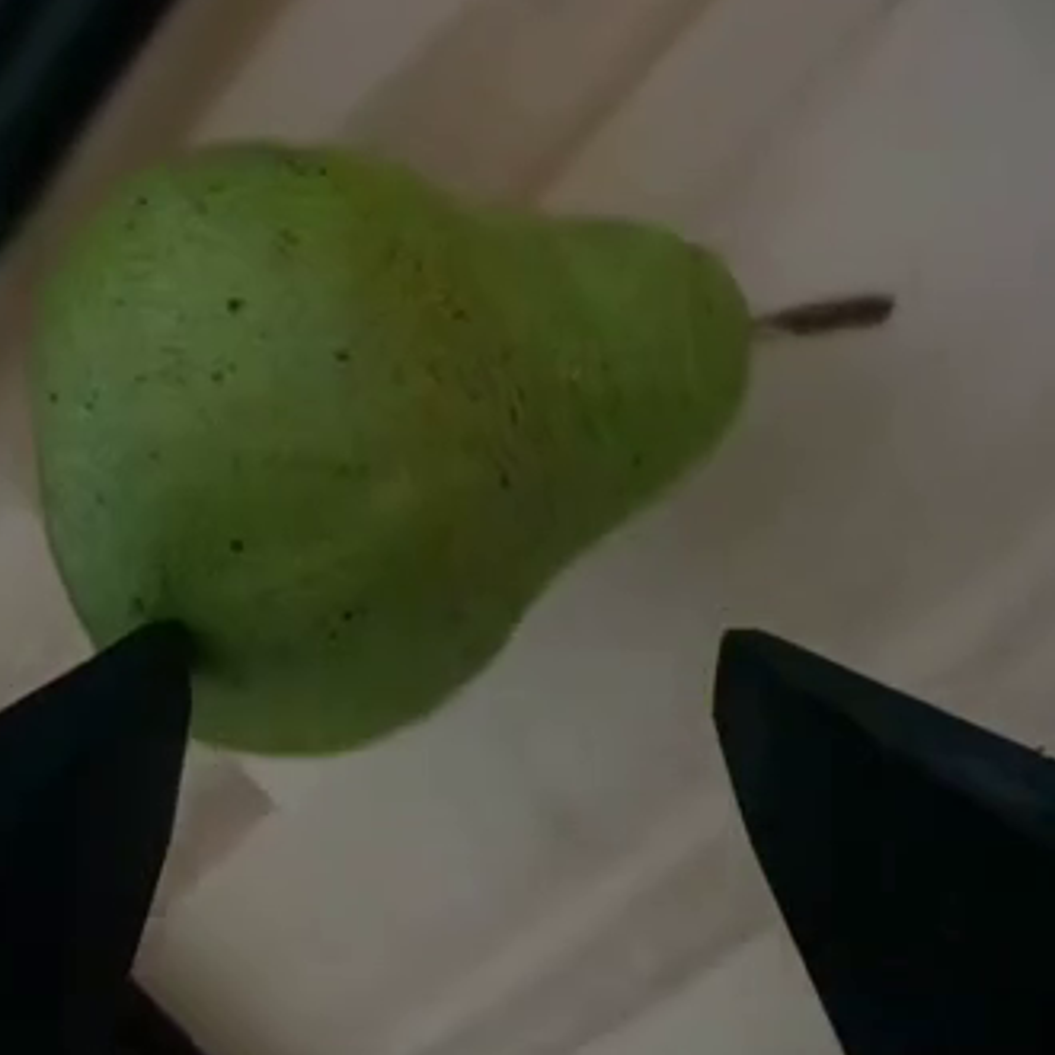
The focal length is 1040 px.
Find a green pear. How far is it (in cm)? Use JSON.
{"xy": [356, 436], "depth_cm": 10.4}
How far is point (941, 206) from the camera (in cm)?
14.1
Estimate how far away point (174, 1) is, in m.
0.165
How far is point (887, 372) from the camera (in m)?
0.146
